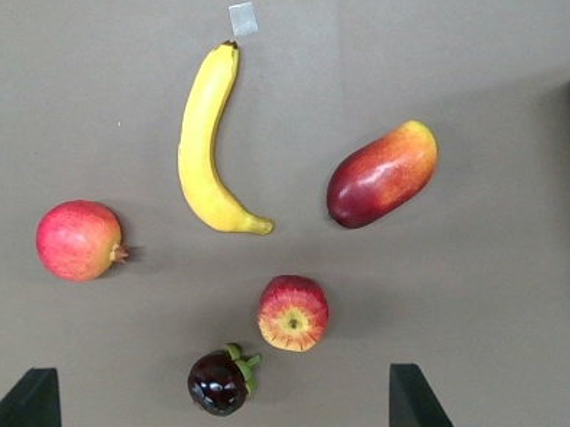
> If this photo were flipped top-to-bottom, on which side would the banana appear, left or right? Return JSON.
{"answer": "left"}
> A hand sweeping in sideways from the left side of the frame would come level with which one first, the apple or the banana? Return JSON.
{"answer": "the banana"}
